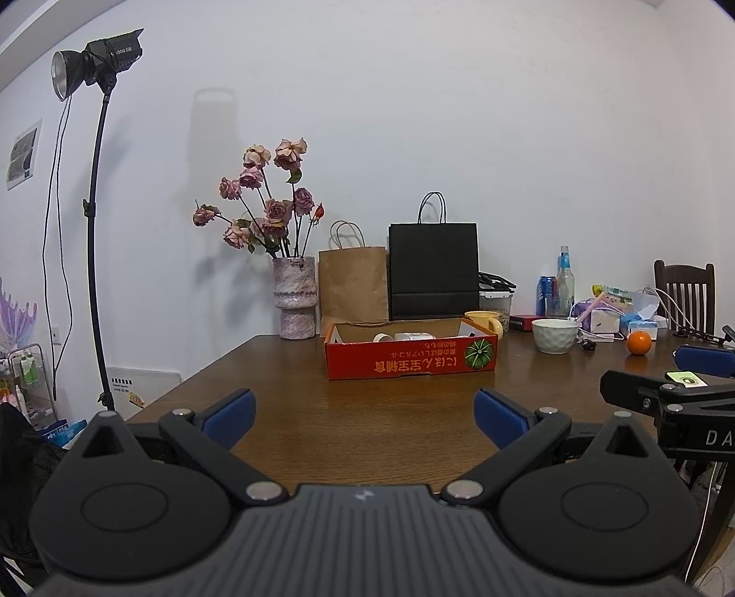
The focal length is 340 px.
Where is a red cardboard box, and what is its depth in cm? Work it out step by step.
Pixel: (463, 347)
Edges: (325, 352), (496, 344)
Apparent span = √((496 − 325)² + (352 − 344)²) = 171 px
Actual span ≈ 32.4 cm
Distance = focal length × actual span / apparent span = 340 × 32.4 / 171 = 64.4 cm
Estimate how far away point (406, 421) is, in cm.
44.9
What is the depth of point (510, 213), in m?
1.029
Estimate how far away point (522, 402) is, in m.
0.469
